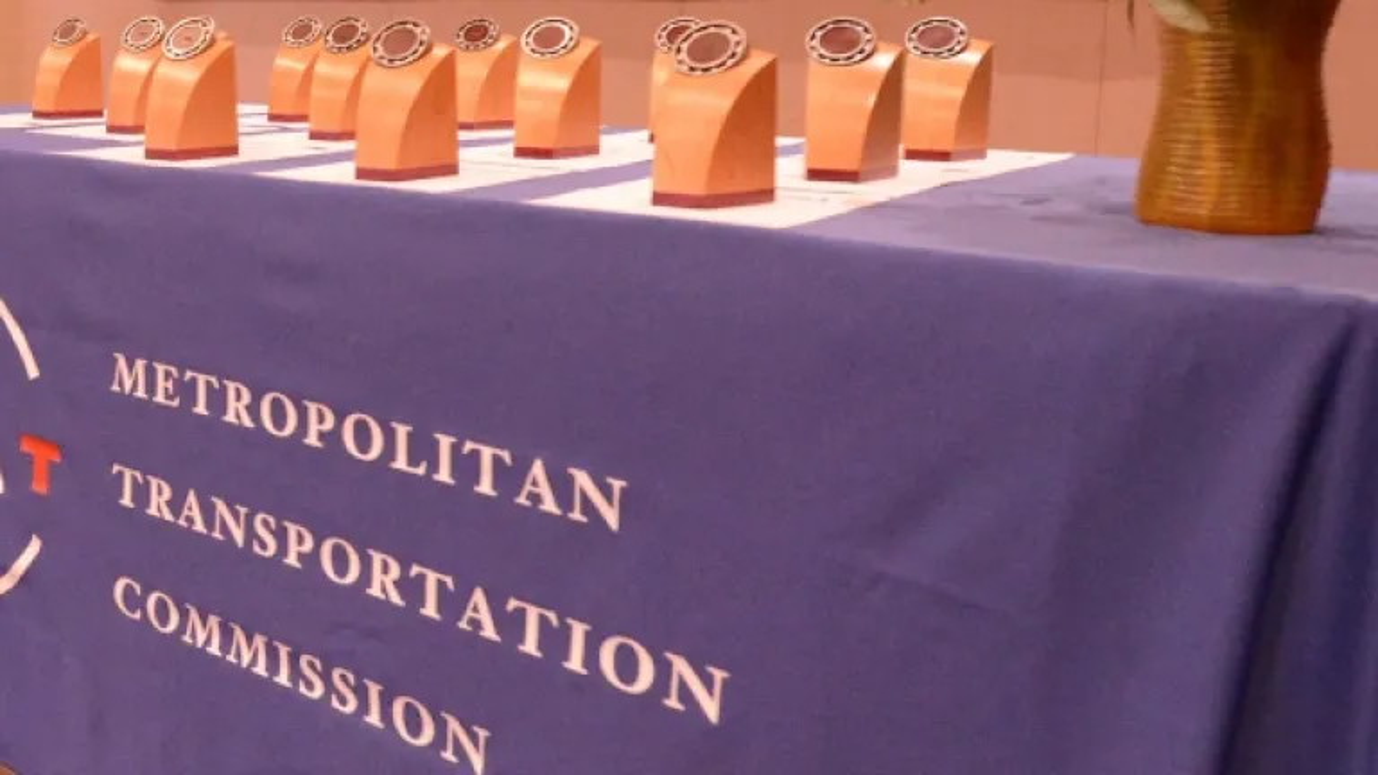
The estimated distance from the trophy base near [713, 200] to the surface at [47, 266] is 0.9m.
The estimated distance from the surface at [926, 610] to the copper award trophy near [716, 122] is 0.5m.
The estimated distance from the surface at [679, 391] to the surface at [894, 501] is 0.2m.
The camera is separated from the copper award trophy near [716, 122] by 2.0m.
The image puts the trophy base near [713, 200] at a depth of 2.0m.
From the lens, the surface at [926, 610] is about 1.8m away.
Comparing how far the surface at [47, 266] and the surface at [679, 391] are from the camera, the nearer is the surface at [679, 391].
